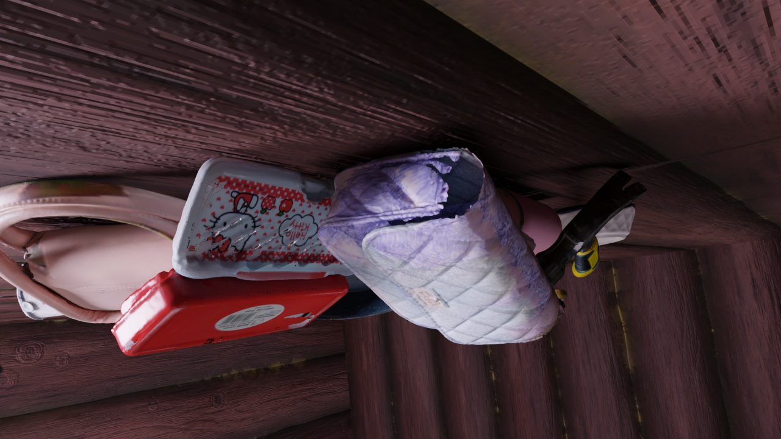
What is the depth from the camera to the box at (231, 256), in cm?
42.9
